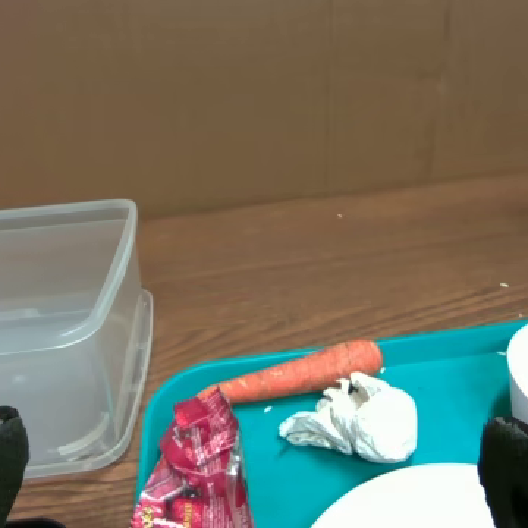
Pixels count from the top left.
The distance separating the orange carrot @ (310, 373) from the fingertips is 22.7 cm.
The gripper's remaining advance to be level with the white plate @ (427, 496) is 9.5 cm.
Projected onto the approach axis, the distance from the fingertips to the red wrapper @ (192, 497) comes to 9.6 cm.
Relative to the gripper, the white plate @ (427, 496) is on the right.
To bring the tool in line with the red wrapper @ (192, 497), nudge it left.
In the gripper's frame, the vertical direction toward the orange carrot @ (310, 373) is down.
